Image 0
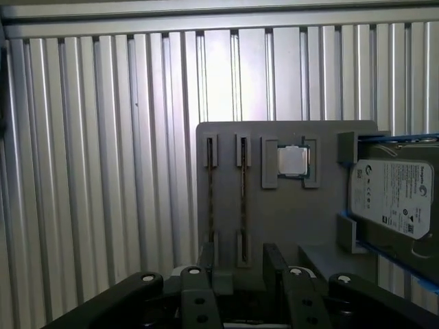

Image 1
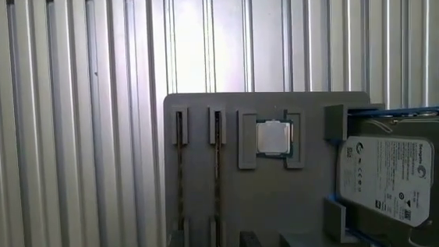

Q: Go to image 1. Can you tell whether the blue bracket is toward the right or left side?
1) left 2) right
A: 2
